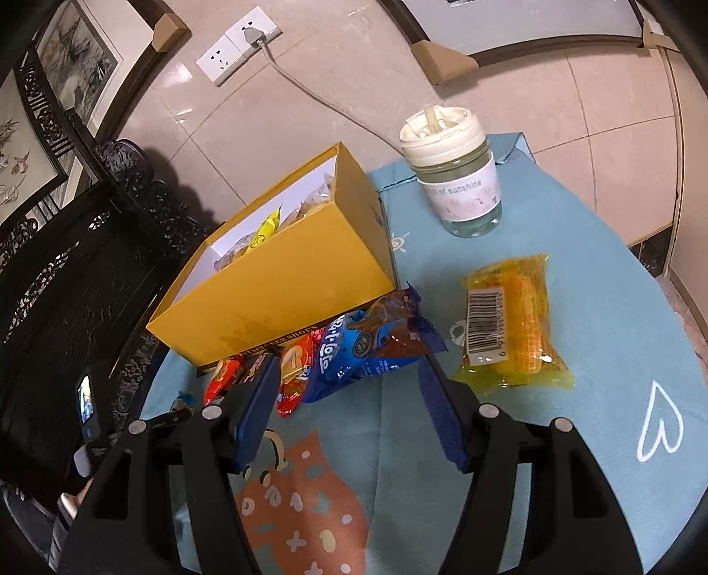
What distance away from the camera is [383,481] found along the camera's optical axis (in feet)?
0.48

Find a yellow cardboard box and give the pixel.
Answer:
(283, 283)

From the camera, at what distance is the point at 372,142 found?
46.5 cm

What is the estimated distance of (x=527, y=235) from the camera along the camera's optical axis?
0.709ft

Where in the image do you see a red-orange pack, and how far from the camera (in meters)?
(294, 372), 0.227 meters

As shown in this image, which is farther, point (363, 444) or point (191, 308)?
point (191, 308)

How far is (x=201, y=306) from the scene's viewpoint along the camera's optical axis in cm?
26.1

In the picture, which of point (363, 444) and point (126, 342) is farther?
point (126, 342)

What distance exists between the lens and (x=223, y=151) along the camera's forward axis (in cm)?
48.6

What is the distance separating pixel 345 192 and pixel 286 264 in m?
0.08

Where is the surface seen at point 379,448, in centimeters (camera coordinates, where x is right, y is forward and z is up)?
(1.9, 16.6, -11.1)

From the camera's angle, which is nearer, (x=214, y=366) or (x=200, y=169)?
(x=214, y=366)

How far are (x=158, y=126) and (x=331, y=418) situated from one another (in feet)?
2.25

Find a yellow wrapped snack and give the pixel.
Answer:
[513, 323]

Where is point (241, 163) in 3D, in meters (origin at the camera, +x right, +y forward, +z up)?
(-0.236, 0.506, 0.270)

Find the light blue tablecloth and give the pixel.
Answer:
(575,266)

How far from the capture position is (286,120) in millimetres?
442

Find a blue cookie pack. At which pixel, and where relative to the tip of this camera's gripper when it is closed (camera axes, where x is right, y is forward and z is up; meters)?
(367, 350), offset (0.010, 0.048, -0.004)

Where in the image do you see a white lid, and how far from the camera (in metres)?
(444, 146), 0.190 metres

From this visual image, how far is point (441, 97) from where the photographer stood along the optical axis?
0.38m

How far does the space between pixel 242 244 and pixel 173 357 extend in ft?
1.05

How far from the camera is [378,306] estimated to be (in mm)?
207
